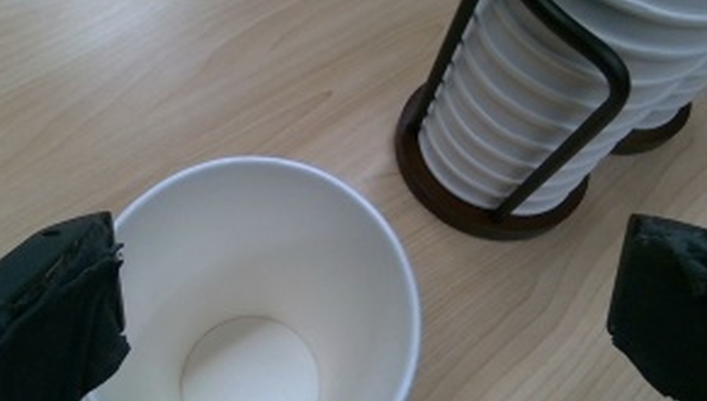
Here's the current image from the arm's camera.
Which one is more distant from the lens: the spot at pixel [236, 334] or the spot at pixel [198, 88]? the spot at pixel [198, 88]
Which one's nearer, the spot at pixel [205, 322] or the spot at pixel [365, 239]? the spot at pixel [365, 239]
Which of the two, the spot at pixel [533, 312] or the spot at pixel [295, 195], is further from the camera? the spot at pixel [533, 312]
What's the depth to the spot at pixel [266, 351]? 226 millimetres
